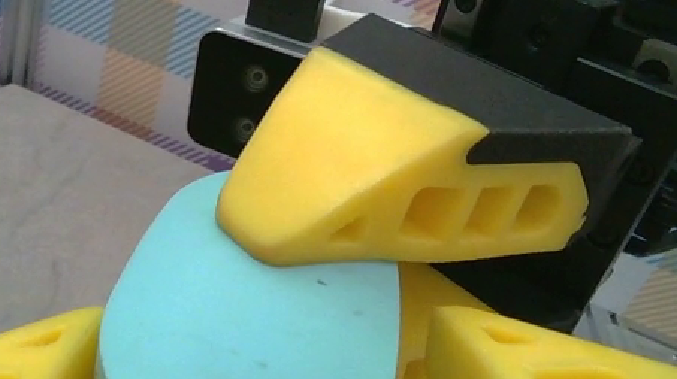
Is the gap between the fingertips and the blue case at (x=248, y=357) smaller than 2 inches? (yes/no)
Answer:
Yes
